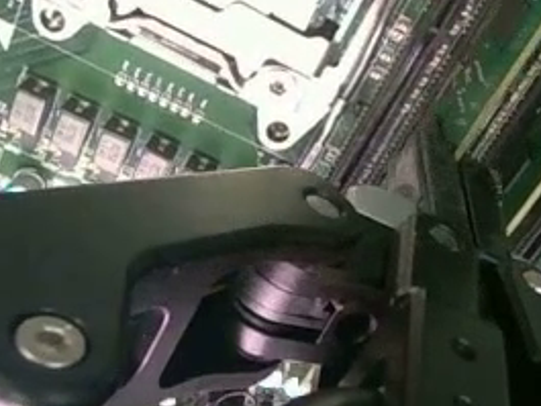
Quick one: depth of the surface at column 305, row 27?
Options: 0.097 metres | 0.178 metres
0.178 metres
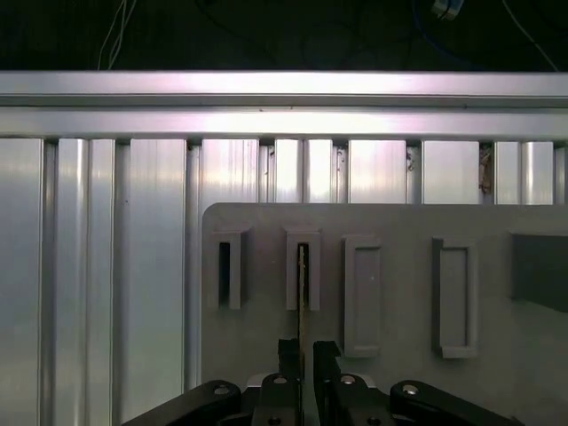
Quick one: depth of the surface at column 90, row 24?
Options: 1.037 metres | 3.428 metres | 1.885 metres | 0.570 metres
1.037 metres
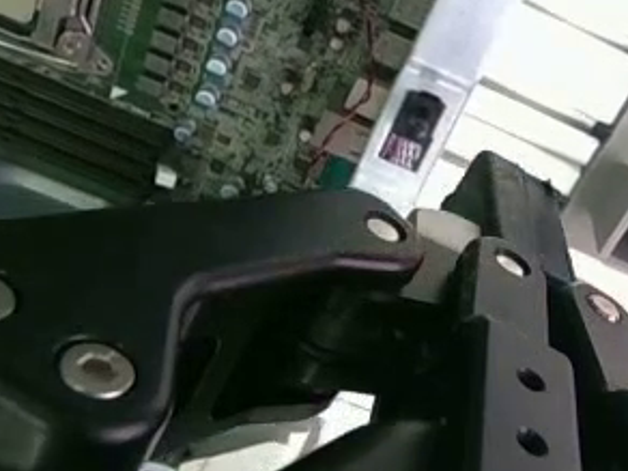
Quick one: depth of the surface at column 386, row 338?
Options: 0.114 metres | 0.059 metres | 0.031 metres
0.114 metres
